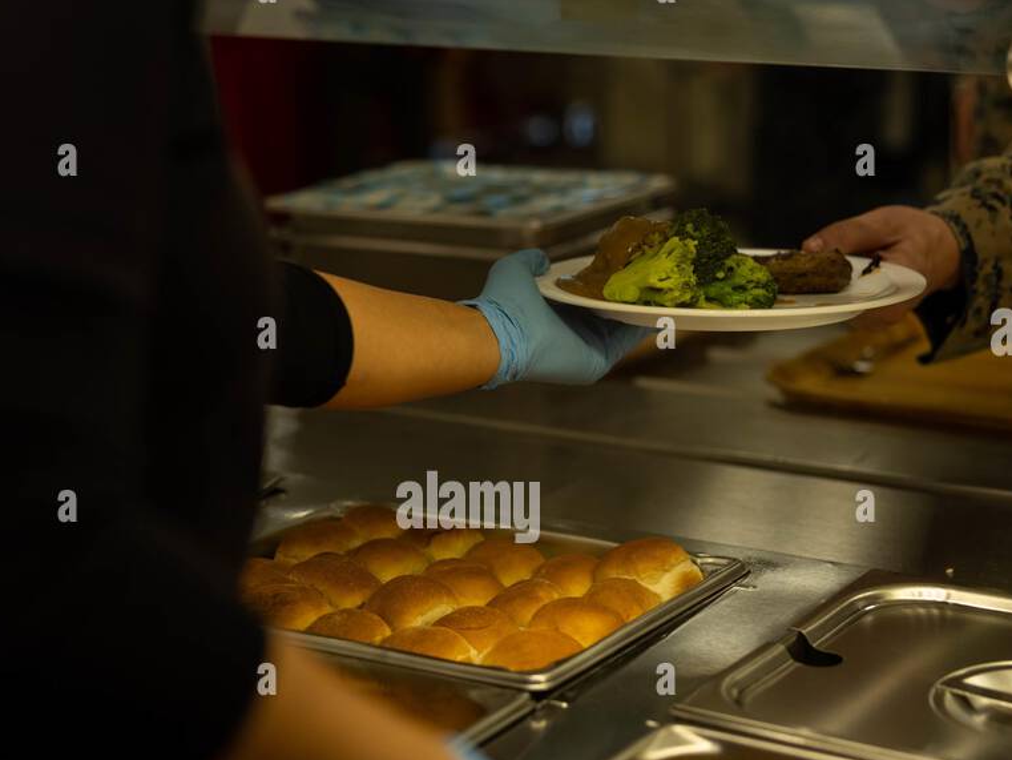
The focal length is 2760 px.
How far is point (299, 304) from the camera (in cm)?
184.5
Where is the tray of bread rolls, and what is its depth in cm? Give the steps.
Pixel: (472, 595)
Endpoints: (241, 580), (742, 578)
Apparent size = √((742 − 241)² + (580 − 578)²) = 501 px
Actual size ≈ 35.0 cm
Distance from the camera = focal length × actual size / apparent size = 2760 × 35.0 / 501 = 192.8 cm
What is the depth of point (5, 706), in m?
1.245
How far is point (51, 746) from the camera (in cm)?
125.7
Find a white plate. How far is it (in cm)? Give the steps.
Pixel: (756, 320)
Endpoints: (548, 300), (922, 292)
Apparent size = √((922 − 548)² + (300 − 292)²) = 374 px
Actual size ≈ 25.9 cm
Distance from the camera = focal length × actual size / apparent size = 2760 × 25.9 / 374 = 191.1 cm
